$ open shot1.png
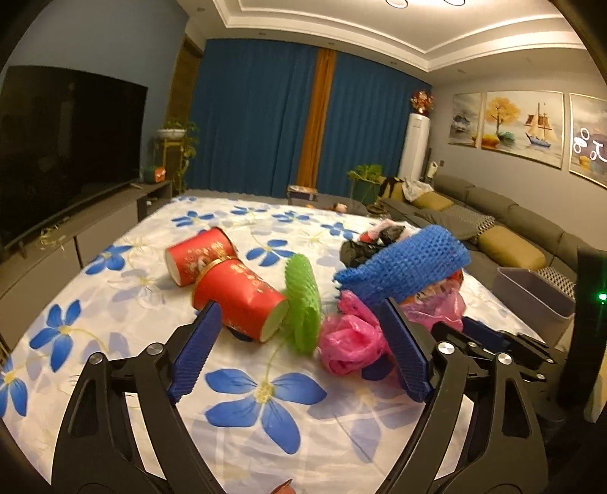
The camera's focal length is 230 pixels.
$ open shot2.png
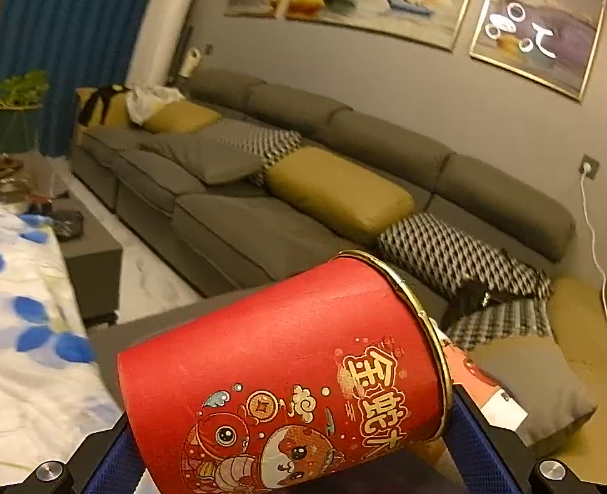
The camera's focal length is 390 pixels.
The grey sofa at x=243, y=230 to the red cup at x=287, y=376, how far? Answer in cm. 119.8cm
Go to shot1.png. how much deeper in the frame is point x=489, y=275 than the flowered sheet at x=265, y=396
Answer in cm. 93.0cm
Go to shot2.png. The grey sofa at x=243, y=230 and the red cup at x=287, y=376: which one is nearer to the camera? the red cup
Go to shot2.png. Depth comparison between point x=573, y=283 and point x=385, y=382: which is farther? point x=573, y=283
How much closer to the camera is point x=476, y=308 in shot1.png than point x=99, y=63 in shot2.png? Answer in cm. 219.4cm
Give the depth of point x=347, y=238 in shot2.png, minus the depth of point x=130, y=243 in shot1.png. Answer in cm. 116.6cm
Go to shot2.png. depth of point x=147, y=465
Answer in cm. 8.2cm
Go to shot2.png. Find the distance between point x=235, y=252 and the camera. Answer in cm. 119.9cm
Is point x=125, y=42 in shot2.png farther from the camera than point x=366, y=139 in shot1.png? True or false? false
